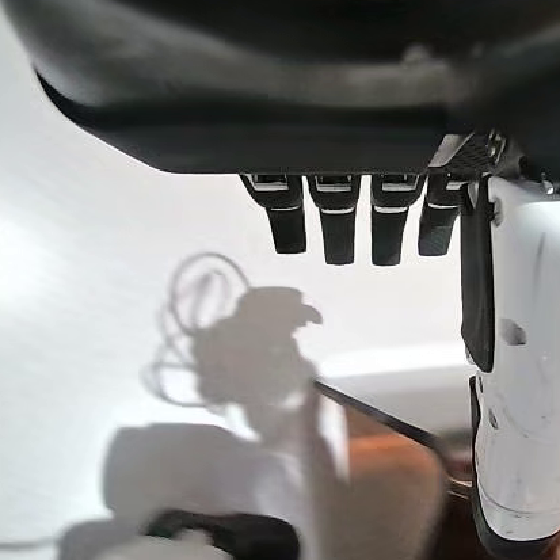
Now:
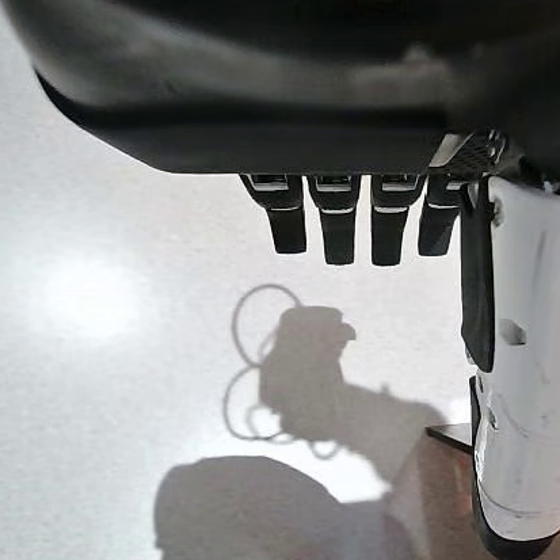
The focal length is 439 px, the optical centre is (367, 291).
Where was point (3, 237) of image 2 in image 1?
out of view
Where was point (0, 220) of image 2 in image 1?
out of view
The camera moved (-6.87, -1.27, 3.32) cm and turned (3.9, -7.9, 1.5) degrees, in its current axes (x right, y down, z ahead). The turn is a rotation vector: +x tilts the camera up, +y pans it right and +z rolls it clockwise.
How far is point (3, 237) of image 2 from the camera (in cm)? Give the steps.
In image 1: out of view, so can't triangulate
Estimated depth ≈ 56.2 cm
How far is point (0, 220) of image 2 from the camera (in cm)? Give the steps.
In image 1: out of view, so can't triangulate
Estimated depth ≈ 56.8 cm
